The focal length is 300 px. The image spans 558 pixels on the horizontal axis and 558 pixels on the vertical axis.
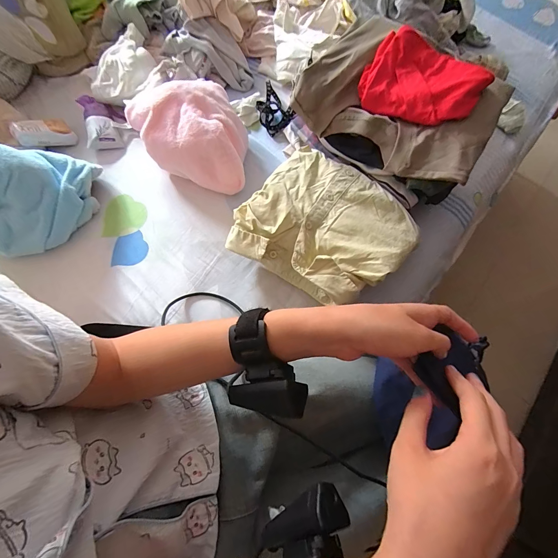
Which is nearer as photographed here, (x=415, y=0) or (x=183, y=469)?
(x=183, y=469)

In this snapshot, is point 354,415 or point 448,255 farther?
point 448,255

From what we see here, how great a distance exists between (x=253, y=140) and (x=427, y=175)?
14.44 inches

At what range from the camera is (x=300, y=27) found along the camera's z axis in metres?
0.74

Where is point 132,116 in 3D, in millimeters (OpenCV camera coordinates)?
(-263, -293, 540)

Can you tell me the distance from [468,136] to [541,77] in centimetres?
60.3

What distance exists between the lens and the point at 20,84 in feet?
2.10

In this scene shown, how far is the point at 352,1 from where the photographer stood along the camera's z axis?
26.41 inches

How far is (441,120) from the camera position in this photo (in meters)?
0.46

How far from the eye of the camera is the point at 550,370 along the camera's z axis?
104.8cm

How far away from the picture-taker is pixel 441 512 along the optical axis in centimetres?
17.1

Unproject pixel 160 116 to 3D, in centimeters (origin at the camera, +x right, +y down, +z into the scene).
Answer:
(-20.4, -27.9, 51.9)

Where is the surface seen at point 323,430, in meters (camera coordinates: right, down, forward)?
(0.058, 0.195, 0.389)

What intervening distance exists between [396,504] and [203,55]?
82.7cm

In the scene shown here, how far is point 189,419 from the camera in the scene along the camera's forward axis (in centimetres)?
35.1

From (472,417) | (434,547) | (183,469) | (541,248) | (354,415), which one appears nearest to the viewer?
(434,547)

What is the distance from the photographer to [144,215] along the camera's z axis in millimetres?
563

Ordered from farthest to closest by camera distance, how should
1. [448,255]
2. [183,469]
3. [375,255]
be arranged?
1. [448,255]
2. [375,255]
3. [183,469]

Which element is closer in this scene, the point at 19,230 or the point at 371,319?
the point at 371,319

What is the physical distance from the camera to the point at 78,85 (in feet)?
2.24

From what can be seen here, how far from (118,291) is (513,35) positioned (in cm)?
122.6

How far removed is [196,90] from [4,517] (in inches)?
23.53

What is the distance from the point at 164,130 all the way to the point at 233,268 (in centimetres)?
26.5
